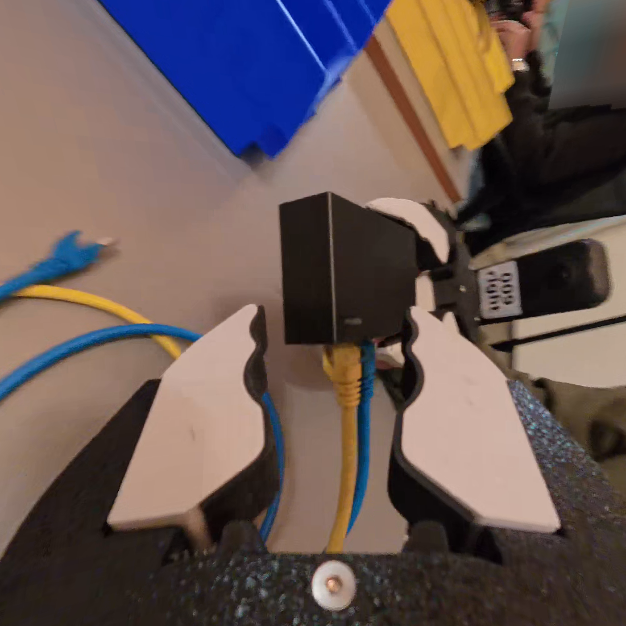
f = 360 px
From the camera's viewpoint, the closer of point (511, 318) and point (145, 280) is point (145, 280).
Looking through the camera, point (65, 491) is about 7 cm away.
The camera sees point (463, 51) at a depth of 56 cm.
